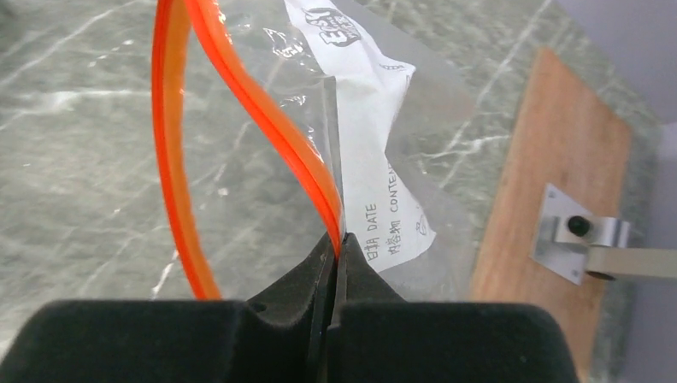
Which is nearest the camera out of point x=208, y=161 and the wooden board at x=549, y=177?
point x=208, y=161

which one closer to camera, point x=112, y=52 or point x=522, y=224?
point x=112, y=52

Going by depth from the camera, is point x=490, y=42 the nearer one relative to point x=21, y=237? (yes/no)
no

Depth estimate for the small metal bracket at x=583, y=238, please. Use centimetres.
40.8 cm

how about point x=577, y=356, is it farther than 30 cm from the camera
(yes/no)
yes

